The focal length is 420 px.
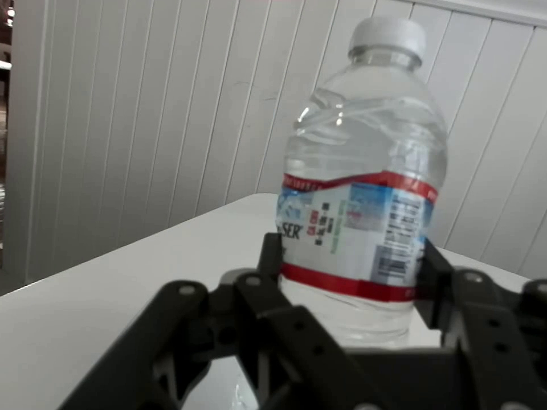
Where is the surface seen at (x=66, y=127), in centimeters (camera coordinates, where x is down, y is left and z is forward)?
(-24.7, 65.6, 131.9)

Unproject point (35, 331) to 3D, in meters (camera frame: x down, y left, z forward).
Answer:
(0.074, 0.140, 0.242)

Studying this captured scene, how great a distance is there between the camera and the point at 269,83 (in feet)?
3.536

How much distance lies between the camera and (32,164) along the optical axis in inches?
54.99

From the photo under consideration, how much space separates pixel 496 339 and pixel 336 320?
0.206 feet

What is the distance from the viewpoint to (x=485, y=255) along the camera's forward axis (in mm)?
1002

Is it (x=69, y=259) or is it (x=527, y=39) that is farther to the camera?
(x=69, y=259)

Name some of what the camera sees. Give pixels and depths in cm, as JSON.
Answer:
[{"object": "white cap", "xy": [388, 36], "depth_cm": 15.8}]

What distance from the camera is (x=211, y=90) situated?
3.718 ft

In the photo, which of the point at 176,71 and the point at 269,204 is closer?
the point at 269,204

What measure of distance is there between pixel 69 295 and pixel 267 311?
0.747ft

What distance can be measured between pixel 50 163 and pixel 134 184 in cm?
33.2

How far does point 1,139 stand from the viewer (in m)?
3.037

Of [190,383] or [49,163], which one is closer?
[190,383]

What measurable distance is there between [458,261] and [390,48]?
0.523 metres

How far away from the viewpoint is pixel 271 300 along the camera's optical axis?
4.36 inches

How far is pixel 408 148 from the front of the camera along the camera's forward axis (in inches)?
5.54

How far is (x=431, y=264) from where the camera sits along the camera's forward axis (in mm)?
139
